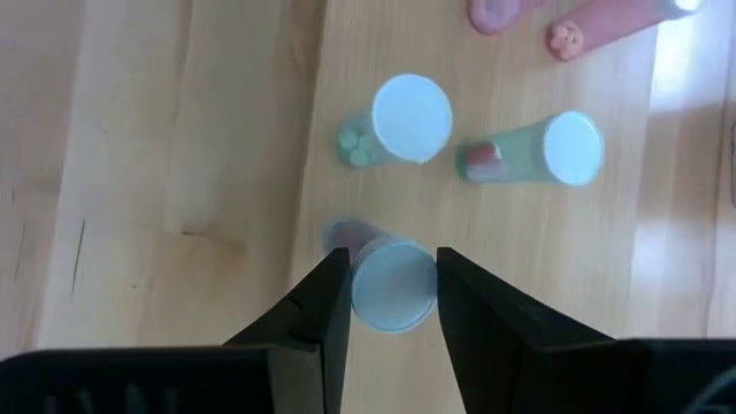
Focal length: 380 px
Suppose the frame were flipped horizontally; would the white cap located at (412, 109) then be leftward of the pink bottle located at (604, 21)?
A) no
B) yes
A)
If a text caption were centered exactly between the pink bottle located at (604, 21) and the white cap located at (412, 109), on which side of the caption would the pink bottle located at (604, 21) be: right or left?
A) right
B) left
A)
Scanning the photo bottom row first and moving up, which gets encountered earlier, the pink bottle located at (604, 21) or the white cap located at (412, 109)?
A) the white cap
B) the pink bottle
A)
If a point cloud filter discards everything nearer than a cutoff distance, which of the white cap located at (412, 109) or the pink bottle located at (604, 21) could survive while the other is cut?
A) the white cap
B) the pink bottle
B)
